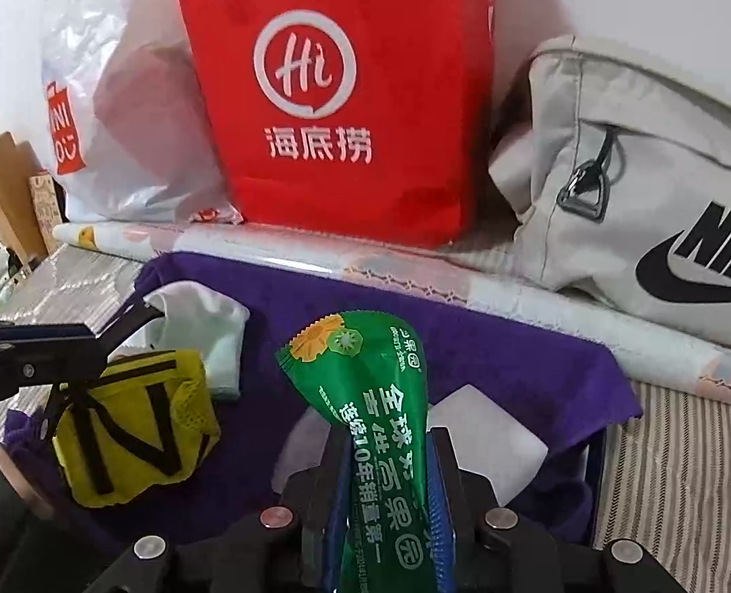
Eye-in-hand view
At what distance from the camera does the grey Nike bag appear? Round it. Answer in a sentence.
I'd say 18 cm.
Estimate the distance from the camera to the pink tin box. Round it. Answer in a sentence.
I don't see a pink tin box.
Give a pixel on the green snack packet, and its distance along the optical axis in centimeters.
<374, 414>, 12 cm
Checking: how far is the purple cloth at <516, 360> from my camera right now? Round it. Tell me briefly.
Depth: 22 cm.
Let me know the depth of pixel <610, 504>. Round it. Answer in a sentence.
The camera is 18 cm from pixel <610, 504>.
is pixel <265, 440> further away than 50 cm from cam
Reply YES or NO.
NO
